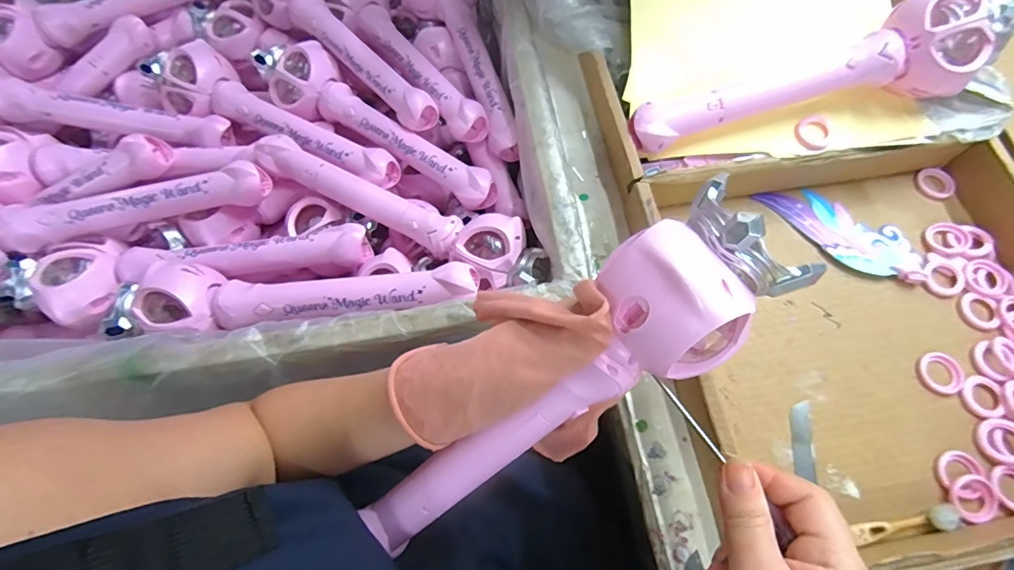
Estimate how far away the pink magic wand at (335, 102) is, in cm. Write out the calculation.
Edges: (267, 49), (479, 209)
Actual size ≈ 33.5 cm
Apparent size = √((479 − 267)² + (209 − 49)²) = 266 px
Focal length ≈ 460 px
Depth = focal length × actual size ÷ apparent size = 460 × 33.5 ÷ 266 = 57.9 cm
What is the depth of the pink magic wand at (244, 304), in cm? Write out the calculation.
Edges: (114, 304), (478, 273)
Actual size ≈ 36.4 cm
Apparent size = √((478 − 114)² + (304 − 273)²) = 365 px
Depth = focal length × actual size ÷ apparent size = 460 × 36.4 ÷ 365 = 45.9 cm
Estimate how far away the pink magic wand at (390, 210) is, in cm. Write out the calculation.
Edges: (267, 136), (513, 265)
Actual size ≈ 31.9 cm
Apparent size = √((513 − 267)² + (265 − 136)²) = 278 px
Depth = focal length × actual size ÷ apparent size = 460 × 31.9 ÷ 278 = 52.8 cm
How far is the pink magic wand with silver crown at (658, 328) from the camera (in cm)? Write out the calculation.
Edges: (393, 555), (764, 222)
Actual size ≈ 32.1 cm
Apparent size = √((764 − 393)² + (555 − 222)²) = 499 px
Depth = focal length × actual size ÷ apparent size = 460 × 32.1 ÷ 499 = 29.6 cm
